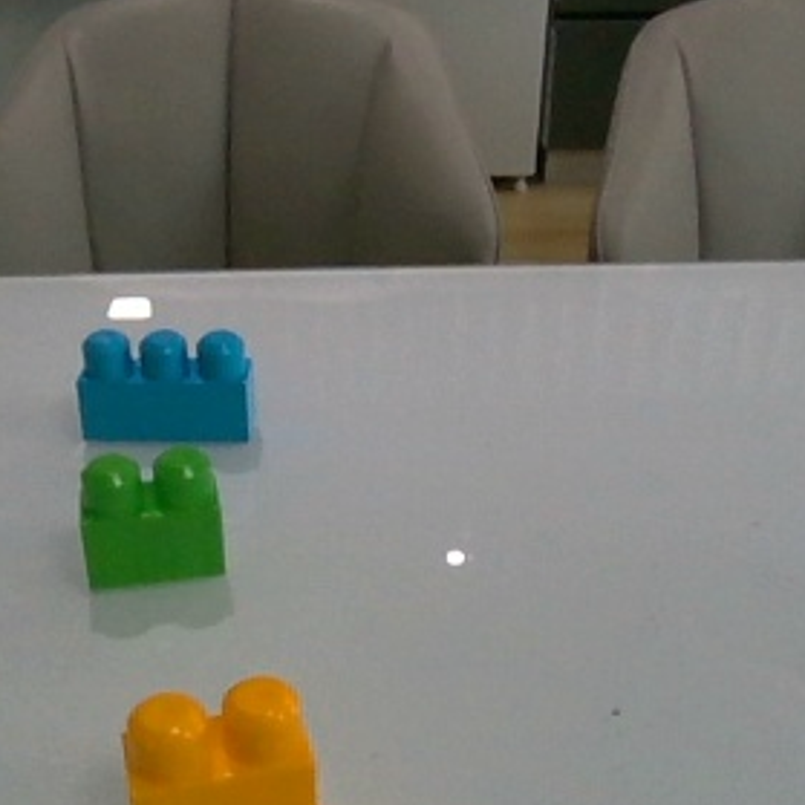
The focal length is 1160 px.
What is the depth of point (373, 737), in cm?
45.3
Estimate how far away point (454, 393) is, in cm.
70.7
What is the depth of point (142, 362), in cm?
63.6
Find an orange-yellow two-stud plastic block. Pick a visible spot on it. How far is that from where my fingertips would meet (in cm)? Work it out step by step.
Where the fingertips would meet: pixel (410, 686), depth ≈ 10.2 cm
Orange-yellow two-stud plastic block: pixel (223, 786), depth ≈ 38.3 cm
Ahead = object depth - fingertip depth = 38.3 - 10.2 = 28.1 cm
Right of the fingertips ≈ -3.7 cm
Down from the fingertips ≈ 9.2 cm
Total distance = sqrt(ahead^2 + right^2 + down^2) = sqrt(28.1^2 + (-3.7)^2 + 9.2^2) = 29.8 cm
